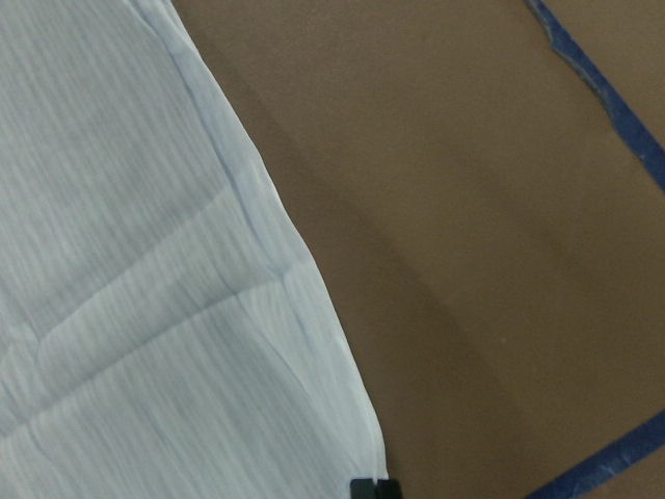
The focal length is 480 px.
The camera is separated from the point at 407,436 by 18.6 centimeters.
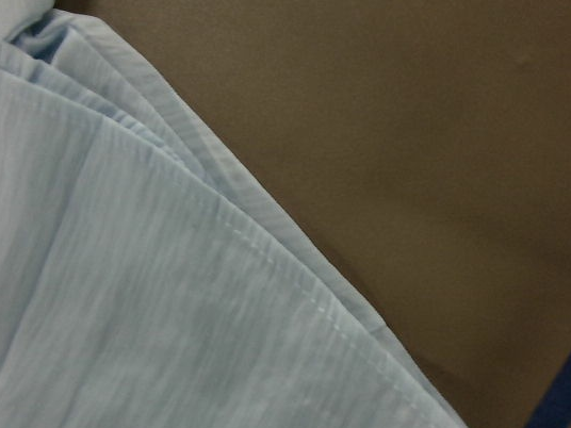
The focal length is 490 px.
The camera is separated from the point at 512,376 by 14.9 centimeters.
